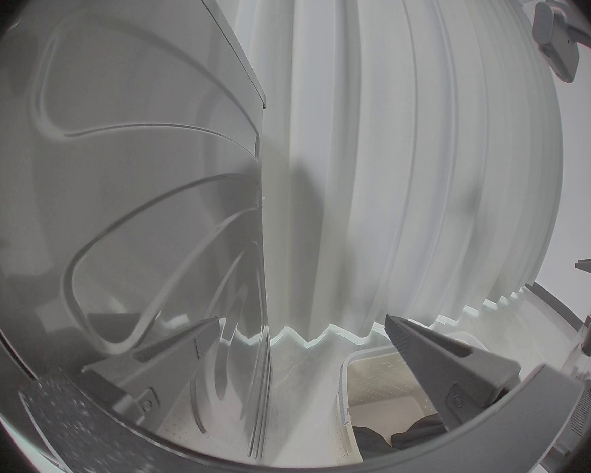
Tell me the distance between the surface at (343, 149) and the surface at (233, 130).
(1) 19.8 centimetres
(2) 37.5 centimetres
2
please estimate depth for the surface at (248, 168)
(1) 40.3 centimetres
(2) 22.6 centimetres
2
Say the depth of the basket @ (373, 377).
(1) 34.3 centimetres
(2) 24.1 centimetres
1
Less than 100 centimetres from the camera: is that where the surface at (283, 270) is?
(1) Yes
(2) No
1
